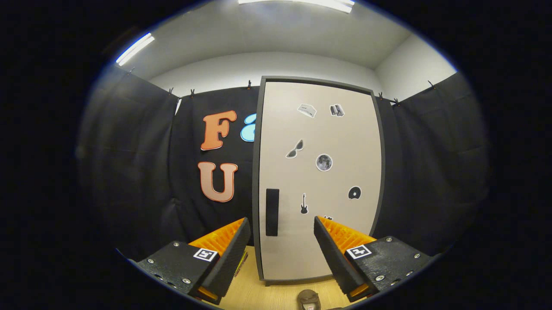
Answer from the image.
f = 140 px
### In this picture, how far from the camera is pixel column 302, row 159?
33.2 cm

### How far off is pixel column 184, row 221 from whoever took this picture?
85.5 cm

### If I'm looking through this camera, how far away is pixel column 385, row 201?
82.6 cm

